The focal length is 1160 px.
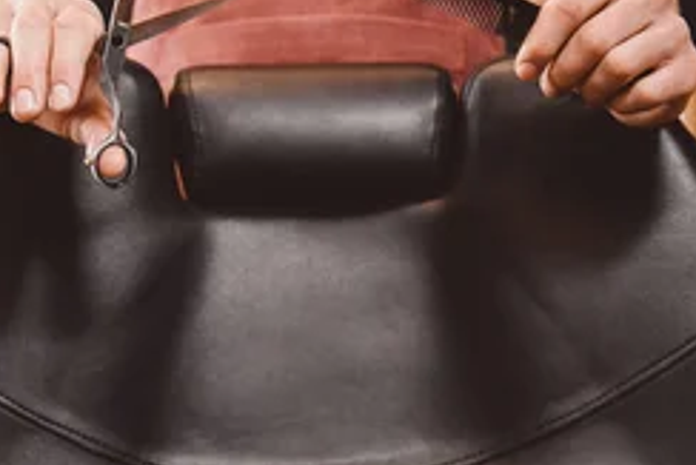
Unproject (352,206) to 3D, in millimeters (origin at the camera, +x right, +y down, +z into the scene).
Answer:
(3, -20, 945)

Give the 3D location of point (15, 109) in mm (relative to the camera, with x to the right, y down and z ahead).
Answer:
(-199, -73, 699)

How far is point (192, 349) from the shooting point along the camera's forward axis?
2.94 ft

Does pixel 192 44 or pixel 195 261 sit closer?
pixel 195 261

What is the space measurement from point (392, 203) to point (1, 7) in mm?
345

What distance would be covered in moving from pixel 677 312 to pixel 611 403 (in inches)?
3.2

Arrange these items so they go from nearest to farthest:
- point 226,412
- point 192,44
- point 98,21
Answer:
1. point 98,21
2. point 226,412
3. point 192,44

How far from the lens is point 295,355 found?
91 centimetres

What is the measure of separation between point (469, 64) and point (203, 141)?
0.40 m

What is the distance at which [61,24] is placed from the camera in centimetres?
73

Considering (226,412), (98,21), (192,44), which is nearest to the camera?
(98,21)

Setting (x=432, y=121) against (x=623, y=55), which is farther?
(x=432, y=121)

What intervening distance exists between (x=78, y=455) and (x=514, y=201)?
0.38m

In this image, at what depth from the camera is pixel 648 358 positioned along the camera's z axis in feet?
2.79

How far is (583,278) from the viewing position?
2.88ft

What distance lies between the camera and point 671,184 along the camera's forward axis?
0.87 meters

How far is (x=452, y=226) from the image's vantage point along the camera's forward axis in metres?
0.94

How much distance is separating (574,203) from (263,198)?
241 millimetres

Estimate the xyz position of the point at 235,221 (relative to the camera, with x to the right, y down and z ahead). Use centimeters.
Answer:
(-9, -1, 93)

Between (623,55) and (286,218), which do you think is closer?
(623,55)

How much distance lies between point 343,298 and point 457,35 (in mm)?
391

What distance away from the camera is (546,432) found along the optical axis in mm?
855

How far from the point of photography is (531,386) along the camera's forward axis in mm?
873
